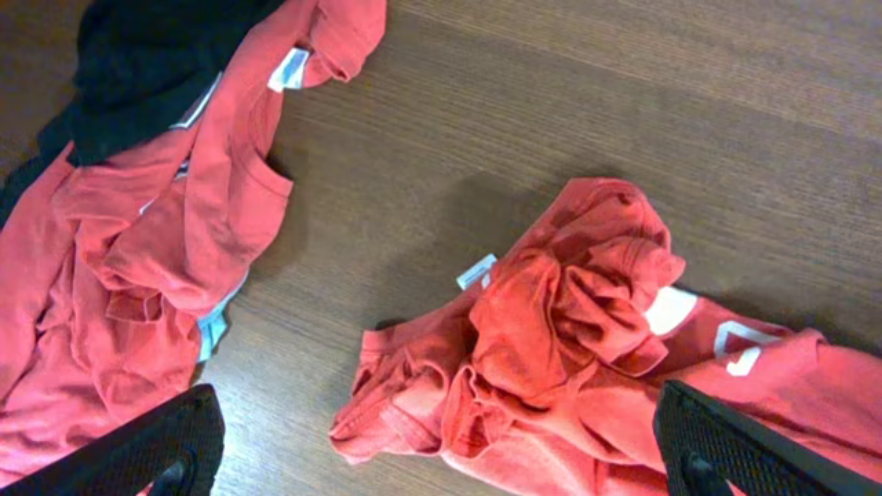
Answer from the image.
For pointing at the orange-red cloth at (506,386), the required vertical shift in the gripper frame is down.
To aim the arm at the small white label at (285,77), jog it 12 cm to the left and 4 cm up.
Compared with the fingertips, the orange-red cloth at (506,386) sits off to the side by 4 cm to the right.
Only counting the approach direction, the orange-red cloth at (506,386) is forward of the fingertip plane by 12 cm.
